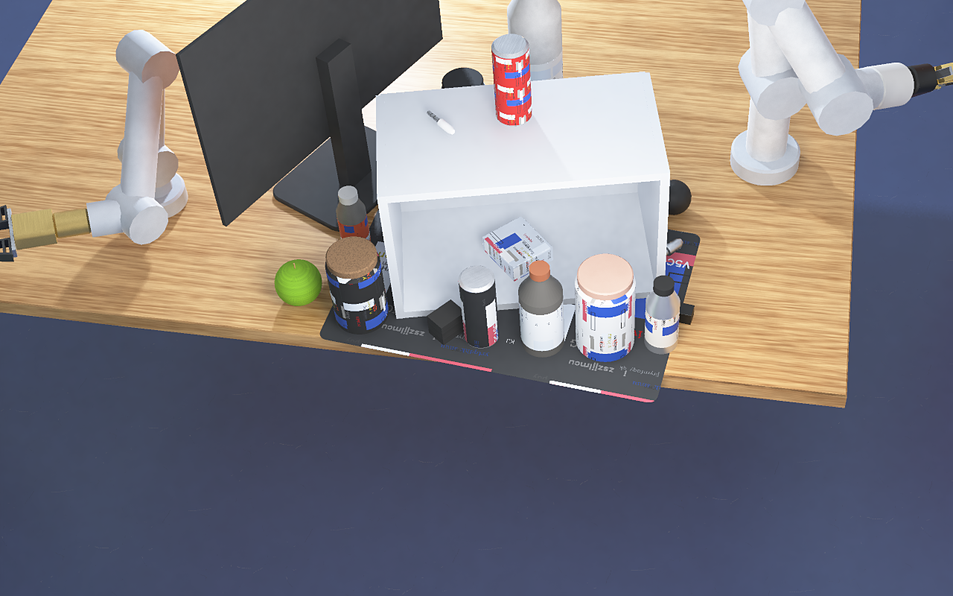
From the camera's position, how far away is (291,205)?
2.414 m

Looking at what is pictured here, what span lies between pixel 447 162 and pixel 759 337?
0.535 metres

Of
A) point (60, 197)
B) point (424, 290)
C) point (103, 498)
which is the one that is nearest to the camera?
point (424, 290)

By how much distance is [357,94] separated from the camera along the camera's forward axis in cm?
232.5

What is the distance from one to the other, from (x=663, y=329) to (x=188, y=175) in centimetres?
88.5

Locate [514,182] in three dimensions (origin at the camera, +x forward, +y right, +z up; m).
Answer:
(2.052, 0.053, 0.162)

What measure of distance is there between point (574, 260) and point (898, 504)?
0.963 metres

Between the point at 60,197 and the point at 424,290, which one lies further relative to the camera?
the point at 60,197

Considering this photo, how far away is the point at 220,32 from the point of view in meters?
2.039

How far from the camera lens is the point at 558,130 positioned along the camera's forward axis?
211.9cm

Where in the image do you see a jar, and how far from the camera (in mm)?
[604,308], 2066 mm

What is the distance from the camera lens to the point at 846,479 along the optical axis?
2.862 m

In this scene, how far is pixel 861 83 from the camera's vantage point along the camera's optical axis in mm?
2178

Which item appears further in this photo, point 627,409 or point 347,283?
point 627,409

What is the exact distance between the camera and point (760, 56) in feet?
7.269

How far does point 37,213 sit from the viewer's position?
86.89 inches

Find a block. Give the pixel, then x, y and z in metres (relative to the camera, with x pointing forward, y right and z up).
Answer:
[445,322], at (2.184, -0.046, -0.036)

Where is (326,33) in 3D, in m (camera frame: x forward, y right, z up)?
(2.237, -0.230, 0.405)

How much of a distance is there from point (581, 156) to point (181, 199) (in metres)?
0.725
